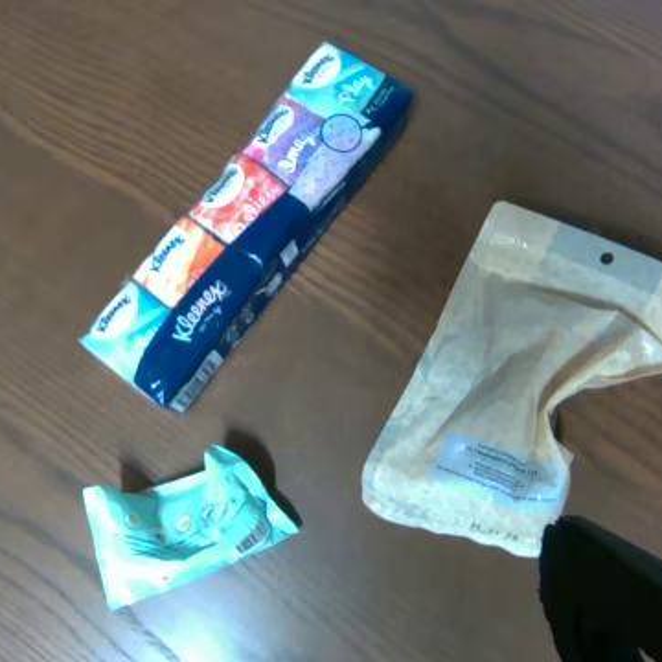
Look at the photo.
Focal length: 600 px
If you average the pixel positions of the blue tissue pack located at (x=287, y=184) and the teal packet located at (x=177, y=530), is the result to the right or left of the teal packet located at (x=177, y=530)?
Answer:
right
Sweeping the teal packet located at (x=177, y=530) away from the blue tissue pack means moving it which way in the image, left or right?
Answer:
left
Suppose the photo is turned upside down. Does the teal packet located at (x=177, y=530) end up nearer the bottom than the beige pouch?
Answer:
no
